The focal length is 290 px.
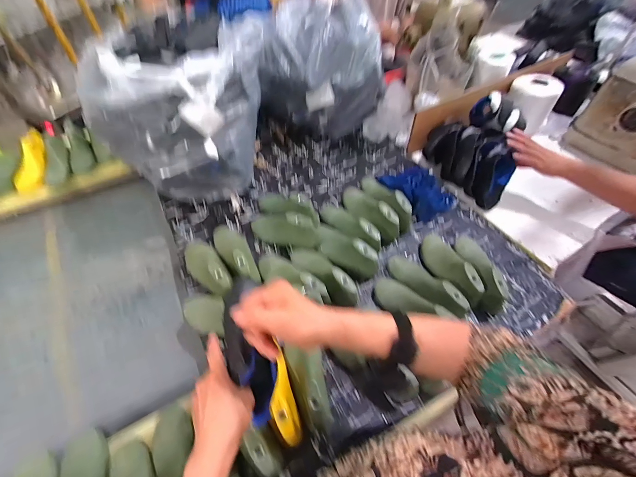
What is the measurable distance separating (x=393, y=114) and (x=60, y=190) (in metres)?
1.069

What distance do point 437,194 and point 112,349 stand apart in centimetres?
92.3

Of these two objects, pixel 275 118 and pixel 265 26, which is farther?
pixel 275 118

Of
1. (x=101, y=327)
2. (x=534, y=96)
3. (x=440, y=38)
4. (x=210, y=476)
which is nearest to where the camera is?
(x=210, y=476)

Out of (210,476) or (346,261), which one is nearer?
(210,476)

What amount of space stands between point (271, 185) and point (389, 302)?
49.7cm

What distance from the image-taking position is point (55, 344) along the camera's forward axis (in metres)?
0.678

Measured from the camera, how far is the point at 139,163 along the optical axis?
2.437 ft

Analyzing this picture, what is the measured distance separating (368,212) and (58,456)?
0.780m

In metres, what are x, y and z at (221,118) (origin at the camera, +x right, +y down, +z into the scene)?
(-0.228, -0.286, 0.698)

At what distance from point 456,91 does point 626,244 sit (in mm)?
734

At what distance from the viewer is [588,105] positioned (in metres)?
0.974

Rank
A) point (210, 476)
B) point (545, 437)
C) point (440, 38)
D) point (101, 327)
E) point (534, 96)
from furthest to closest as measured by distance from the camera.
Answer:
point (534, 96) → point (440, 38) → point (101, 327) → point (210, 476) → point (545, 437)

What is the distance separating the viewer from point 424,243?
0.778m

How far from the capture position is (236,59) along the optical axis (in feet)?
2.140

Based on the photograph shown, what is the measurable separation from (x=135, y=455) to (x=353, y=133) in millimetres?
1013

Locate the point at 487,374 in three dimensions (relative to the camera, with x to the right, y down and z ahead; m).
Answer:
(0.175, 0.141, 0.303)

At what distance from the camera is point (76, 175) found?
92.1cm

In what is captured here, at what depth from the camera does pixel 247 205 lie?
2.828 feet

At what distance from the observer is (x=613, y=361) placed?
1.210m

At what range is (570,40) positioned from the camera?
1295mm

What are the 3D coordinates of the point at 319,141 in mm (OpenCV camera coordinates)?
(4, -337, 1019)

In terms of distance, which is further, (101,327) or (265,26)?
(265,26)
